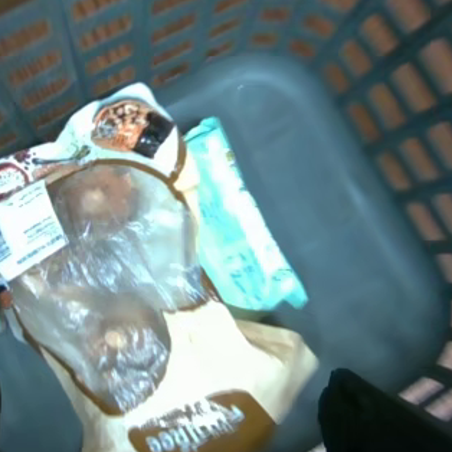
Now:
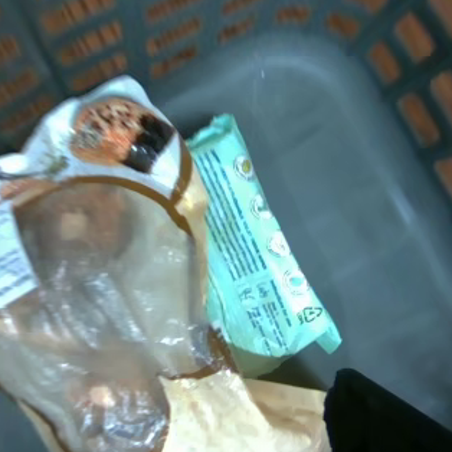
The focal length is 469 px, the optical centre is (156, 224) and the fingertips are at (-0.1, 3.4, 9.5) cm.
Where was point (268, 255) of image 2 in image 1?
[247, 227]
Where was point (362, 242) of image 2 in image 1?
[322, 222]
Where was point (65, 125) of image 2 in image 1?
[88, 121]
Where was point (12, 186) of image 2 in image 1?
[43, 169]
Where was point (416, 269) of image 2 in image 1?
[366, 243]
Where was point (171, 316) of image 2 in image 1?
[172, 262]
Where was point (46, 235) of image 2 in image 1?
[73, 205]
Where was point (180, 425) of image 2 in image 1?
[179, 352]
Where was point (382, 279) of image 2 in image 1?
[340, 252]
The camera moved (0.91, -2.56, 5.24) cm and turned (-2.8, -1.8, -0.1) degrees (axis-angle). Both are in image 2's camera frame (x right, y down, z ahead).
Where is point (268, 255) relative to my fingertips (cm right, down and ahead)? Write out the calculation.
Match in image 1: (247, 227)
Lens distortion: small
With the camera's turn undone = (247, 227) rotated by (2.8, 1.8, 0.1) degrees = (262, 204)
Shift in y = 204 - 255 = -51 px
Pixels from centre = 204 - 224 = -20 px
Depth = (focal length × move down - pixels from centre × move ahead) / shift = (469 × (-2.56) - (-20) × 5.24) / (-51) = (-1200.64 - (-104.8)) / (-51) = -1095.84 / (-51) = 21.5 cm
Right of the camera = (x - centre x) × depth / focal length = (268 - 156) × 21.5 / 469 = 5.1 cm
Down from the camera = (y - centre y) × depth / focal length = (255 - 224) × 21.5 / 469 = 1.4 cm
Offset = (right, down, depth) - fingertips = (5.1, 1.4, 21.5) - (-0.1, 3.4, 9.5) = (5.2, -2.0, 12.0) cm
Between the fingers? no
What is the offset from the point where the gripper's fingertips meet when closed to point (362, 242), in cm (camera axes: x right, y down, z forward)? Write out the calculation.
Match in image 1: (322, 222)
Lens distortion: small
With the camera's turn undone = (322, 222) rotated by (2.8, 1.8, 0.1) degrees = (339, 199)
Shift in y = 199 - 242 = -43 px
Pixels from centre = 199 - 224 = -25 px
Depth = (focal length × move down - pixels from centre × move ahead) / shift = (469 × (-2.56) - (-25) × 5.24) / (-43) = (-1200.64 - (-131)) / (-43) = -1069.64 / (-43) = 24.9 cm
Right of the camera = (x - centre x) × depth / focal length = (362 - 156) × 24.9 / 469 = 10.9 cm
Down from the camera = (y - centre y) × depth / focal length = (242 - 224) × 24.9 / 469 = 1.0 cm
Offset = (right, down, depth) - fingertips = (10.9, 1.0, 24.9) - (-0.1, 3.4, 9.5) = (11.0, -2.4, 15.4) cm
Between the fingers? no
